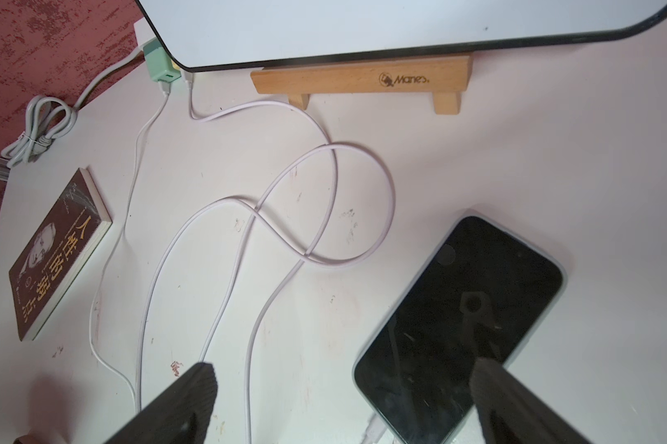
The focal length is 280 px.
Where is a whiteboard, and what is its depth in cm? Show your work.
Location: (239, 22)
Edges: (151, 24), (652, 24)
Size in the image = 652 - 151 = 501 px
Real size ≈ 41.3 cm
Depth = focal length · real size / size in the image = 280 · 41.3 / 501 = 23.1 cm
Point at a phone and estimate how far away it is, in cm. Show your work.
Location: (486, 285)
Edges: (385, 421), (520, 240)
Size in the image = √((520 - 385)² + (421 - 240)²) = 226 px
Real size ≈ 14.8 cm
Depth = focal length · real size / size in the image = 280 · 14.8 / 226 = 18.3 cm
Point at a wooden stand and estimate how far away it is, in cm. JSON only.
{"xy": [439, 75], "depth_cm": 19.0}
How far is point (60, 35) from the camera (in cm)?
44.3
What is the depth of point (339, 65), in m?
0.221
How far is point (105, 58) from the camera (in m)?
0.487
